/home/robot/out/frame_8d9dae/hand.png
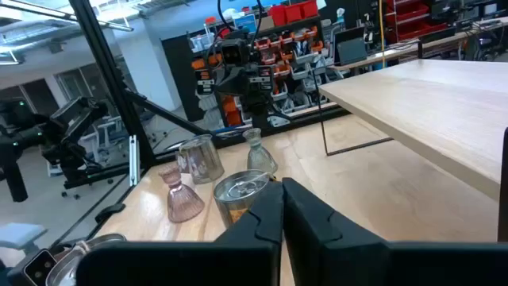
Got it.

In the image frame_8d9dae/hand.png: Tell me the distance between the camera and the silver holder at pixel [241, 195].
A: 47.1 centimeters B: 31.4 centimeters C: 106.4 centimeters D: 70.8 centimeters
B
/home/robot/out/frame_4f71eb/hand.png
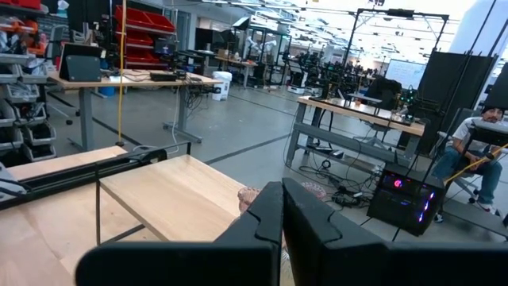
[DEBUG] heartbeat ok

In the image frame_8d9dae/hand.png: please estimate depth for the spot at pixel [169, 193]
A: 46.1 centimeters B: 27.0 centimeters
A
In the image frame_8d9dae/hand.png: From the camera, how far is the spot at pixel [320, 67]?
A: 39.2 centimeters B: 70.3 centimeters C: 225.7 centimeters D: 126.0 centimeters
C
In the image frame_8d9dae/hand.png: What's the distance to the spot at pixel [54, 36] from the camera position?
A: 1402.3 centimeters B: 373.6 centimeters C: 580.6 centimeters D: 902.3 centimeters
B
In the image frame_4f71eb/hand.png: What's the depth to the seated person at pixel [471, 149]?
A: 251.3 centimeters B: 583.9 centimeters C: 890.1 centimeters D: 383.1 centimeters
A
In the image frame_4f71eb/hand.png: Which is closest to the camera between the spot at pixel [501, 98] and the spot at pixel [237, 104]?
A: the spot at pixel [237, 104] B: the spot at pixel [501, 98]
B
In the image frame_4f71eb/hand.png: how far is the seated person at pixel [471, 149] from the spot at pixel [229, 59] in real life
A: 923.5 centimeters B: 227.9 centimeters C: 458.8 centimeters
C
